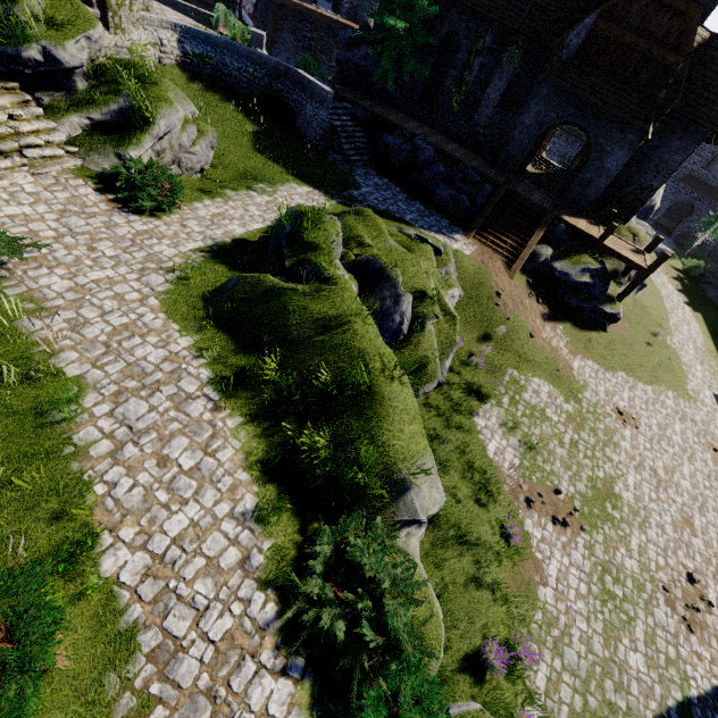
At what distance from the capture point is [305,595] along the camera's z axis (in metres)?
5.81

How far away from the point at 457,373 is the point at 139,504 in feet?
39.2

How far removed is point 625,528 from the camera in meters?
12.5

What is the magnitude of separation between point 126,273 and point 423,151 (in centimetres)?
1754

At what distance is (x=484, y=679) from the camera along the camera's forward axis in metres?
7.85

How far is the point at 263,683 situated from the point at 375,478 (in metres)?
3.34

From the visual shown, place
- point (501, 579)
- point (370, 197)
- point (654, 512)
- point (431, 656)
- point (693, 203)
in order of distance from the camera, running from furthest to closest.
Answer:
point (693, 203)
point (370, 197)
point (654, 512)
point (501, 579)
point (431, 656)

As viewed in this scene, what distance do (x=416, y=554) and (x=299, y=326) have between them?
550 centimetres

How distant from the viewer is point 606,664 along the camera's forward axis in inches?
368

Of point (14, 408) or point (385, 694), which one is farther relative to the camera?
point (14, 408)

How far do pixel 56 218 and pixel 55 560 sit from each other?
8.53 metres

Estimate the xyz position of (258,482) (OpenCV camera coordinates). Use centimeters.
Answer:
(-187, 231, 681)

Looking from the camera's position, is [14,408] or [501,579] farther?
[501,579]

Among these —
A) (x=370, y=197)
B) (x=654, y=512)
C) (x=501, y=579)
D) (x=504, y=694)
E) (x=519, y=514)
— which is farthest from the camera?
(x=370, y=197)

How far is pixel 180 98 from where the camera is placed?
12.6m

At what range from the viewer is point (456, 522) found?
10058 millimetres

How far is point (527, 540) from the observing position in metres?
10.9

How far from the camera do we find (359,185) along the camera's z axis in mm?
18970

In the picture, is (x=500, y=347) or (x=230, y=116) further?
(x=230, y=116)

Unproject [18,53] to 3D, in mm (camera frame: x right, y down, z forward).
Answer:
(-8911, -7996, 9597)

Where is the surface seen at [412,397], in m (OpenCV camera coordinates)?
(1.30, 0.91, 8.71)

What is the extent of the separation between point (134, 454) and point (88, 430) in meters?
0.89

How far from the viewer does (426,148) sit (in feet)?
66.3
